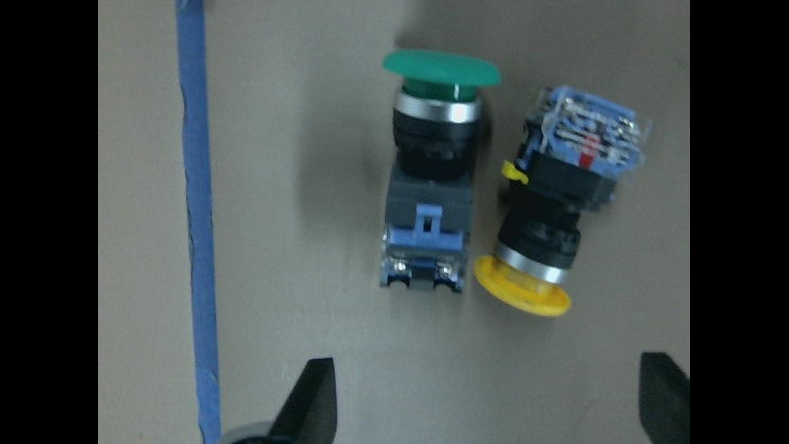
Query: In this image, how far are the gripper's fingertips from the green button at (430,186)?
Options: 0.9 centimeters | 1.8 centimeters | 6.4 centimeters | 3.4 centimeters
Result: 6.4 centimeters
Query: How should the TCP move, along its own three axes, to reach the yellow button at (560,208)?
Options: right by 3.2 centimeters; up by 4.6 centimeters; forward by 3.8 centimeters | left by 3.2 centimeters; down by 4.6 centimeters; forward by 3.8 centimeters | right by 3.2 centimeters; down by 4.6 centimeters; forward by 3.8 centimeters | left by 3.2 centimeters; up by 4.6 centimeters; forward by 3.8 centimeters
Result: right by 3.2 centimeters; up by 4.6 centimeters; forward by 3.8 centimeters
